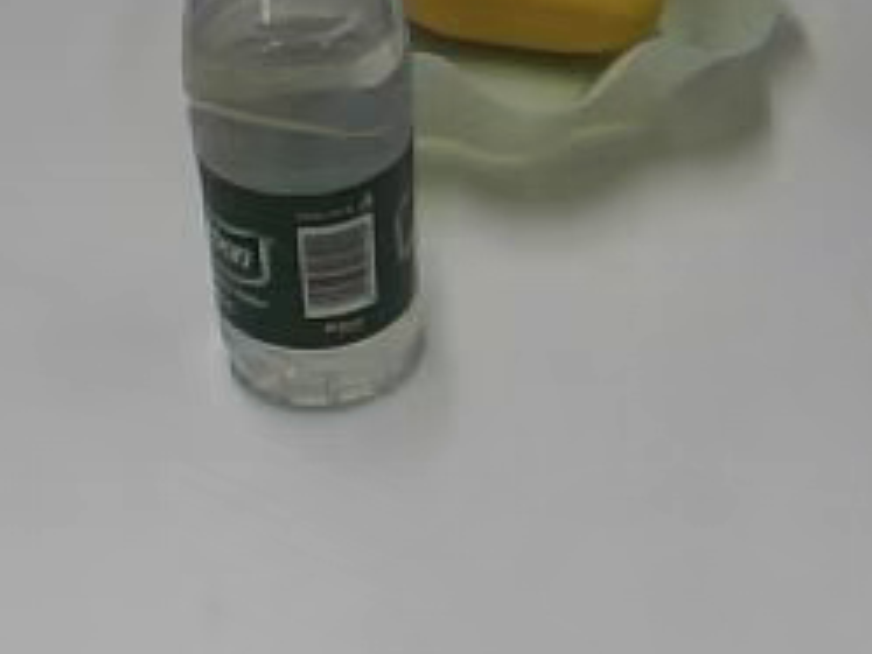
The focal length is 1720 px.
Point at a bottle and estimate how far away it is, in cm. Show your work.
Position in the image: (299, 33)
Endpoints: (192, 103), (408, 93)
Size in pixels = √((408 - 192)² + (103 - 93)²) = 216 px
Actual size ≈ 5.6 cm
Depth = focal length × actual size / size in pixels = 1720 × 5.6 / 216 = 44.6 cm
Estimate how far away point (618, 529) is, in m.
0.47
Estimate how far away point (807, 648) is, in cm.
43.9
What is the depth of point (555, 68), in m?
0.60
